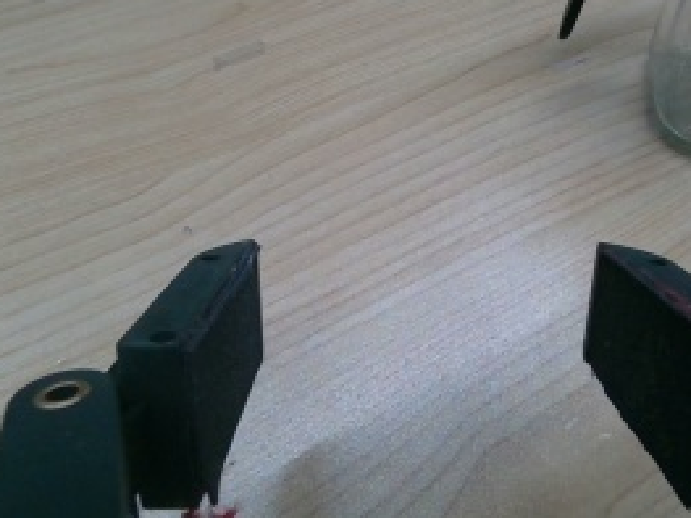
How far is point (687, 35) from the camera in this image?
0.21 m

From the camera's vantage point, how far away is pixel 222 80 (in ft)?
0.70

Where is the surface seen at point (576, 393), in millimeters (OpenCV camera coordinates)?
(51, 30, 124)

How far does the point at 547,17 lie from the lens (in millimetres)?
231

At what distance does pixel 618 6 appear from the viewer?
23.3 centimetres

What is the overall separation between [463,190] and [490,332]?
0.05 m

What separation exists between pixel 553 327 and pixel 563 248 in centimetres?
2.6

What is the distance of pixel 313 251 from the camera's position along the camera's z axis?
0.512 ft

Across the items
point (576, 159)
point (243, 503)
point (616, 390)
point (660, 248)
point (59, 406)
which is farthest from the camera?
point (576, 159)

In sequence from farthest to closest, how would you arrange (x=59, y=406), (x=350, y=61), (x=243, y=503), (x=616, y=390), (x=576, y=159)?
1. (x=350, y=61)
2. (x=576, y=159)
3. (x=243, y=503)
4. (x=616, y=390)
5. (x=59, y=406)

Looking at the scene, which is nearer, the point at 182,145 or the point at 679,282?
the point at 679,282

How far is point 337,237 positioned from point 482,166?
0.170 feet

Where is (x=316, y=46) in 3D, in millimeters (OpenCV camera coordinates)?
(-11, -84, 225)

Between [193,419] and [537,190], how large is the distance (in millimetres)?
128

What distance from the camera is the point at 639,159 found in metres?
0.17

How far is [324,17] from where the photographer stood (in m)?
0.24

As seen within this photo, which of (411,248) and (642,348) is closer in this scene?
(642,348)

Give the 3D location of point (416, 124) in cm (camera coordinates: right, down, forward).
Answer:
(2.4, -4.5, 18.9)

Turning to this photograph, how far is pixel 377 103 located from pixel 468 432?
0.12 meters

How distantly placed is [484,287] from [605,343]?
2.07 inches

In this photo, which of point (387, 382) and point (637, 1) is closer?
point (387, 382)

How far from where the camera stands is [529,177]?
16.9 cm

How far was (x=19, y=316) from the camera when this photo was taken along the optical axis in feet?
0.49
